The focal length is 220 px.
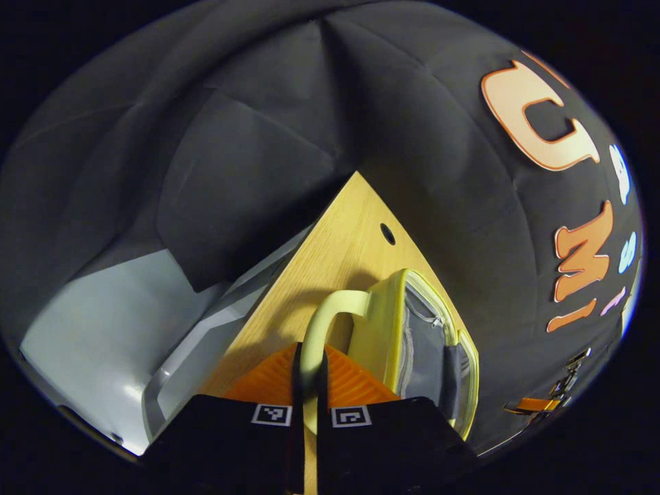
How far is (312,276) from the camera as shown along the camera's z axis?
0.215 m

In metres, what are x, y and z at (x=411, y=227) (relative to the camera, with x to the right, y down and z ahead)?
(0.226, -0.062, 0.577)

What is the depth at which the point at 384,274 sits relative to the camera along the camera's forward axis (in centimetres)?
35.1

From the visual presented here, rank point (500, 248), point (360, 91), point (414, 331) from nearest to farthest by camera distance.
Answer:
point (414, 331) → point (360, 91) → point (500, 248)

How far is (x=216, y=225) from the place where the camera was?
559mm

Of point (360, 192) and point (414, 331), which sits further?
point (360, 192)

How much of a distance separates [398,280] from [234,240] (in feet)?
1.756

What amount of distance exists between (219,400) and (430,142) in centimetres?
51.9

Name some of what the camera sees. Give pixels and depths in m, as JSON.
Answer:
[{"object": "suitcase", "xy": [423, 337], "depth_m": 0.265}]

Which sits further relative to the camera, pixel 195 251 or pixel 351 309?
pixel 195 251

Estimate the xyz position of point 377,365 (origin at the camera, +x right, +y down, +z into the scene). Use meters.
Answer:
(0.036, 0.094, 0.133)

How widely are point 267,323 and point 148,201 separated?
600mm

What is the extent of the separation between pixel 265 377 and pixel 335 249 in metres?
0.203

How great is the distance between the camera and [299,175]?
51.2 cm

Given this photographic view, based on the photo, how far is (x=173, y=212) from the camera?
1.661ft

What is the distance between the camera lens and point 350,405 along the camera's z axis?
69 millimetres

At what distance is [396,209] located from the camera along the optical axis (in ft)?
1.841

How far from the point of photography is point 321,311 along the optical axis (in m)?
0.147
